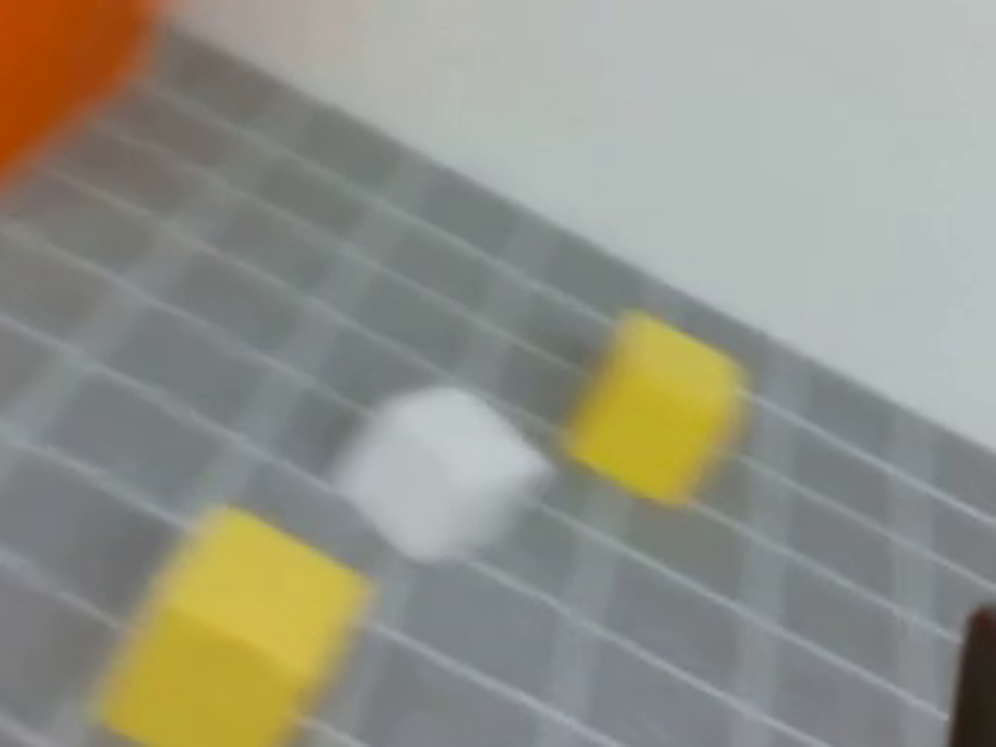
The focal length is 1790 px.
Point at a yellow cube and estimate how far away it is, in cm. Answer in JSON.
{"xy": [238, 641], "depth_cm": 34.2}
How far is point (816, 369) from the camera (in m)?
0.638
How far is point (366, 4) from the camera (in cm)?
62.8
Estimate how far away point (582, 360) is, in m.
0.567
